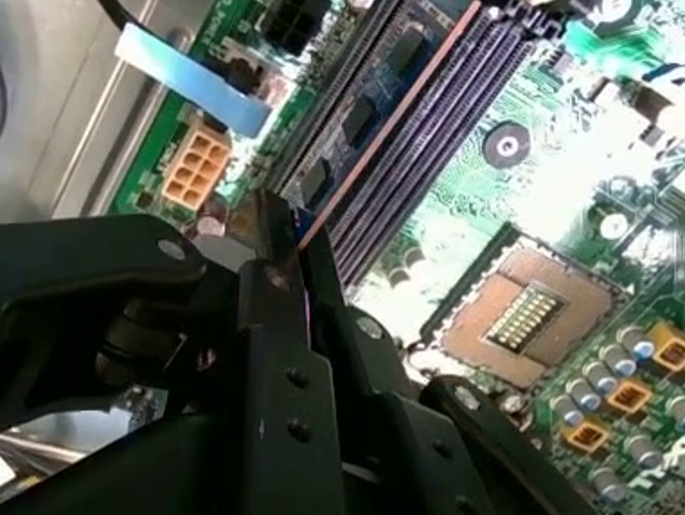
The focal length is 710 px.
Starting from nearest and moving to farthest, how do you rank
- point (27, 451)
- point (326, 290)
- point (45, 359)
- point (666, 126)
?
1. point (45, 359)
2. point (326, 290)
3. point (666, 126)
4. point (27, 451)

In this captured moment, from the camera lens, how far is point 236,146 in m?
0.169

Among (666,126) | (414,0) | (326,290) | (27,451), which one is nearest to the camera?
(326,290)

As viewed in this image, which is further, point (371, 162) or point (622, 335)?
point (622, 335)

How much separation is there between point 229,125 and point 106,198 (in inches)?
2.02

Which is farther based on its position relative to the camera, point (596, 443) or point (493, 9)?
point (596, 443)

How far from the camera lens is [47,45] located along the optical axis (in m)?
0.170

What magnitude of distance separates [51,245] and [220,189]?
0.272 feet

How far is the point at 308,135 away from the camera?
6.73 inches

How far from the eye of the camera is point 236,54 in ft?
0.519

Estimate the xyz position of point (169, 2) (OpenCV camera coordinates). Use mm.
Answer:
(-41, -61, 166)

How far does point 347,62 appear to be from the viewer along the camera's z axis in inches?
6.50

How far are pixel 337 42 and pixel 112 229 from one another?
82 mm

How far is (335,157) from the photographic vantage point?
0.572ft

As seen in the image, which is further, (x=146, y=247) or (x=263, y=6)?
(x=263, y=6)

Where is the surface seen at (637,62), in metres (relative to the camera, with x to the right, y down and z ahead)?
(0.070, -0.047, 0.180)

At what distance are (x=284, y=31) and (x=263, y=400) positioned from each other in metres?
0.093

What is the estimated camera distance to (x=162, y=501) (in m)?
0.072

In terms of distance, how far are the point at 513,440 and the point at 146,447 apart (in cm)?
6.0

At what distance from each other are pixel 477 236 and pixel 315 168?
0.051 m

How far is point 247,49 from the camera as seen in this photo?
0.532 ft

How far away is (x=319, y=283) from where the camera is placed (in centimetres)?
13.2

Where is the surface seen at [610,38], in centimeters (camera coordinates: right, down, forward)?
(6.2, -5.1, 17.6)
